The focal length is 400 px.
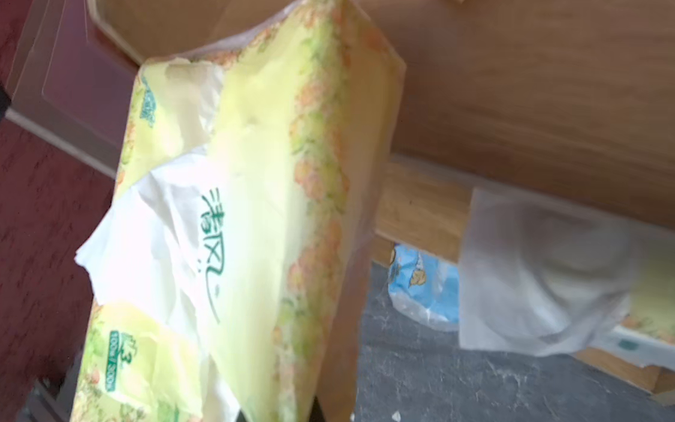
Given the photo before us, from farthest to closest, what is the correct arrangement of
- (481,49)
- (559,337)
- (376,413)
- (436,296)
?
(376,413), (436,296), (559,337), (481,49)

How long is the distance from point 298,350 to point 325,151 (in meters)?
0.037

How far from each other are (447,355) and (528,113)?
0.336m

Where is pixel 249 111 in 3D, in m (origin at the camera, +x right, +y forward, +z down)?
(-0.022, 0.095, -0.023)

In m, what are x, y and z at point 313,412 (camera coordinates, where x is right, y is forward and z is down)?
(-0.006, 0.087, 0.039)

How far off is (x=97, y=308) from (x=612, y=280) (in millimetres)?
225

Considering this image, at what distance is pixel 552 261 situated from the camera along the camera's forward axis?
228mm

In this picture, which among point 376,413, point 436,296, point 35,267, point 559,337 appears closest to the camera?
point 559,337

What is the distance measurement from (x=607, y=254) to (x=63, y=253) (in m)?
0.746

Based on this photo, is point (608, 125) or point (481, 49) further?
point (481, 49)

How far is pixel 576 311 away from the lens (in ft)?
0.706

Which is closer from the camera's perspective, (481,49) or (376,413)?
(481,49)

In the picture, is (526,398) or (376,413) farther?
(376,413)

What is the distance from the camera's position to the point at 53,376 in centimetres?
67.9

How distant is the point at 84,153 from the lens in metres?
0.479

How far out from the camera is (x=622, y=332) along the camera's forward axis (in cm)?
21.7

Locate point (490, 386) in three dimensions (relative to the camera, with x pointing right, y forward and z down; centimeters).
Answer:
(14.2, 42.6, 15.6)

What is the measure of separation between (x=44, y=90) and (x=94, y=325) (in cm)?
39.5

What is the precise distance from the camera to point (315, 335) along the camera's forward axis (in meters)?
0.077

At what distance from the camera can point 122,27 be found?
215 mm

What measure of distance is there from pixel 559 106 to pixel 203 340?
145 mm

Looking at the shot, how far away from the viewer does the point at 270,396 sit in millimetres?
74

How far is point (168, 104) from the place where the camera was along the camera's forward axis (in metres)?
0.128
